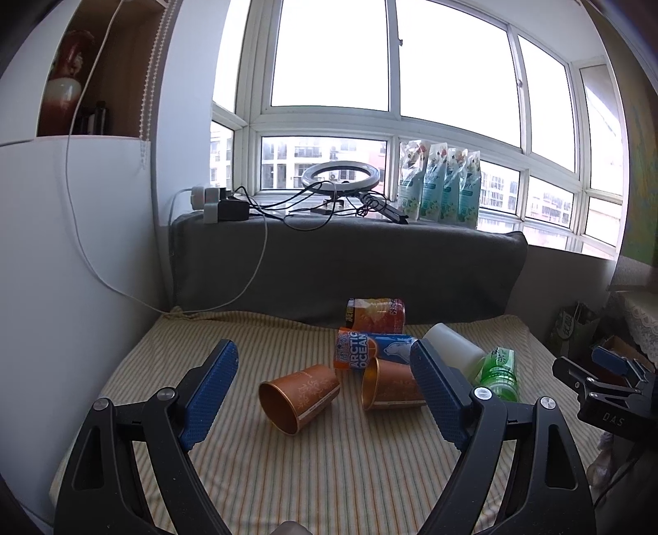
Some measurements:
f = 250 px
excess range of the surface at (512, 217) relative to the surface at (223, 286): 68.9 centimeters
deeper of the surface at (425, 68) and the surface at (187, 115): the surface at (425, 68)
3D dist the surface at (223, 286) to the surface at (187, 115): 46.6 centimeters
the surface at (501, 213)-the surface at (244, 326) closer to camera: the surface at (244, 326)
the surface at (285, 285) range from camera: 48.4 centimeters
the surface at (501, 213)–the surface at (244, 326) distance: 147.2 centimeters
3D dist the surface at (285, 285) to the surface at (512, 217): 142.7 centimeters
